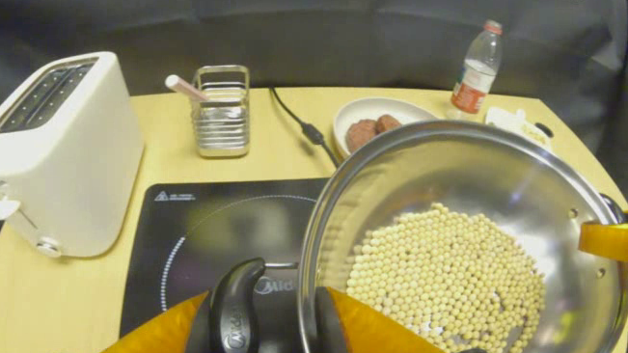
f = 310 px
Seen from the camera, the pot near (464, 253) lies at a depth of ten inches.
The pot near (464, 253) lies at a distance from the induction cooktop near (193, 232) of about ten inches.
The spot at (251, 183) lies at a distance from the spot at (467, 12) of about twenty-three inches.
From the viewpoint of this photo, the spot at (467, 12) is twenty inches away.
Seen from the camera, the induction cooktop near (193, 232) lies at a depth of eleven inches.
Between the spot at (251, 183) and the spot at (132, 48), the one closer to the camera is the spot at (251, 183).
